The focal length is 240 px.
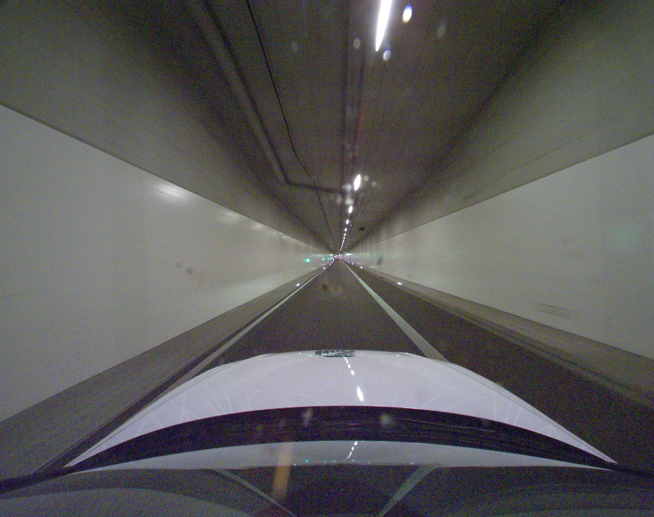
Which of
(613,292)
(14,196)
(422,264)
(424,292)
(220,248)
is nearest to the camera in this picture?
(14,196)

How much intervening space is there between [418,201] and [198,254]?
10.7 m

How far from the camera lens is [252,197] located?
958 centimetres

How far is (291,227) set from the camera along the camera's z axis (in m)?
17.3

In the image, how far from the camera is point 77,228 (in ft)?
10.0

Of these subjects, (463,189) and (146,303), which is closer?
(146,303)

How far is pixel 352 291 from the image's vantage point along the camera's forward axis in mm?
11109

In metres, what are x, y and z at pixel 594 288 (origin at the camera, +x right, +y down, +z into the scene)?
(4.39, 0.52, 4.09)

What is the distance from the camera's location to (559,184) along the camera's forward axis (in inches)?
183

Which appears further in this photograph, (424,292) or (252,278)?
(424,292)

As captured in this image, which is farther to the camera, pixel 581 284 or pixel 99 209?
pixel 581 284

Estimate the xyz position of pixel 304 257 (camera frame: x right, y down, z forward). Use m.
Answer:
(-2.58, 0.09, 23.38)

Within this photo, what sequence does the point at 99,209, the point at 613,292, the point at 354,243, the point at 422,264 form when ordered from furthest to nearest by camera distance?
the point at 354,243 > the point at 422,264 > the point at 613,292 > the point at 99,209

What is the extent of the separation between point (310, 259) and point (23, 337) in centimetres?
2549

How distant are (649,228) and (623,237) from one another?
0.32 m

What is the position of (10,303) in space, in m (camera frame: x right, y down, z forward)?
(-3.15, 0.45, 2.41)

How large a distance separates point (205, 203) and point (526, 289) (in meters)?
7.88

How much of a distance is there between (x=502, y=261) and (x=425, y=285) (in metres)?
5.78

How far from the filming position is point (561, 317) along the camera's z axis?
4.71 m

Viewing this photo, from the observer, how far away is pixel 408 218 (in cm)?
1458

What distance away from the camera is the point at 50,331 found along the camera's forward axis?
275cm

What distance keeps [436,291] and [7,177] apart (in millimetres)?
11197

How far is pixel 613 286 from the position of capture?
3.82 metres
